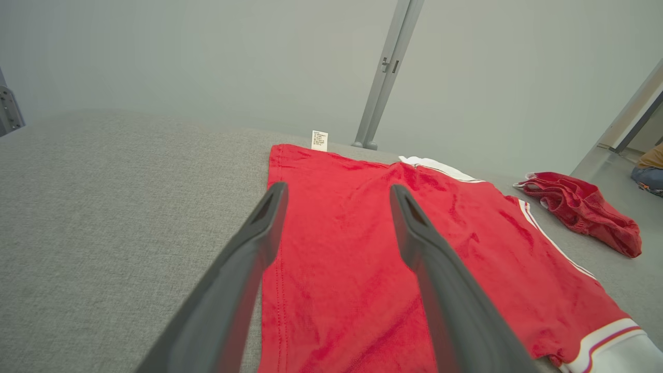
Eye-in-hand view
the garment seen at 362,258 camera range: 10 inches
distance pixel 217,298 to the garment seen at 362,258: 8 inches
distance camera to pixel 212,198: 11 inches
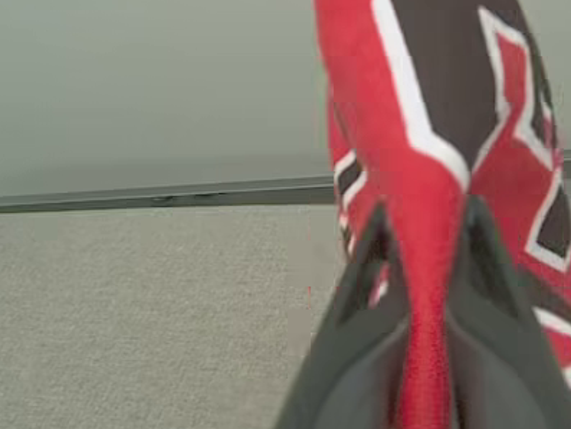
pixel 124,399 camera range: 15 inches
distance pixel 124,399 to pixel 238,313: 3 inches
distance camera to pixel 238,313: 16 inches
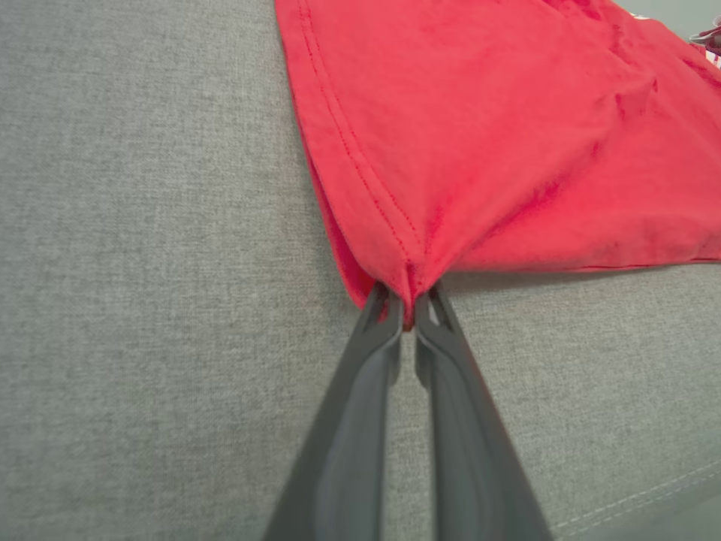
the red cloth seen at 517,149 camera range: 7 inches
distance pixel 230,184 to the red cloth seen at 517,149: 5 inches
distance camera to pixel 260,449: 4 inches
